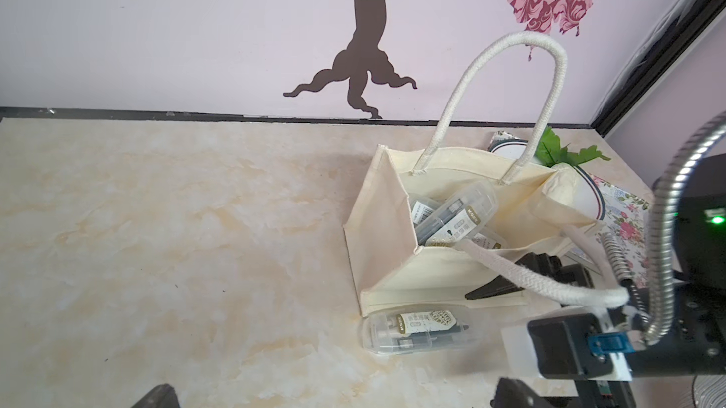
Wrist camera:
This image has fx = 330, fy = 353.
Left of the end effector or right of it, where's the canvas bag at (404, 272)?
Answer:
I'd say right.
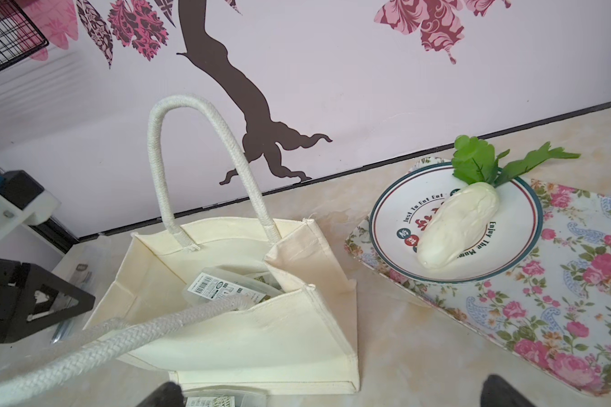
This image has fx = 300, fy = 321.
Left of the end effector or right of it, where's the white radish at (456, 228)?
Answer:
I'd say right.
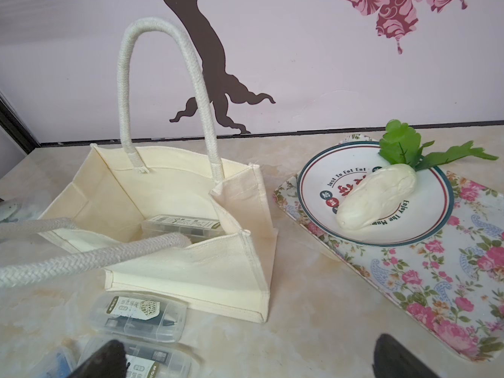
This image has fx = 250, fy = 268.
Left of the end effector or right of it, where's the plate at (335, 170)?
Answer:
I'd say right.
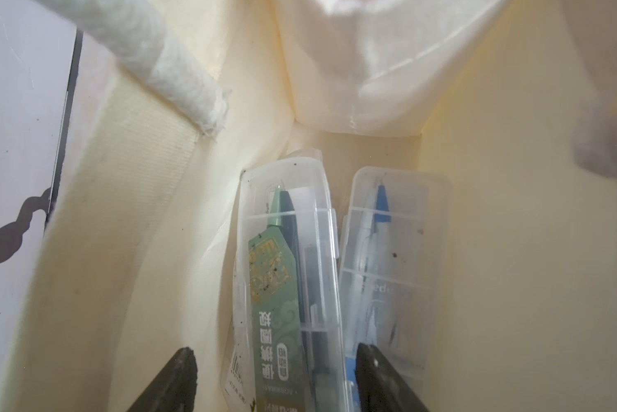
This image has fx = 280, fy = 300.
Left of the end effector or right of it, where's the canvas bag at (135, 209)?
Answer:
I'd say left.
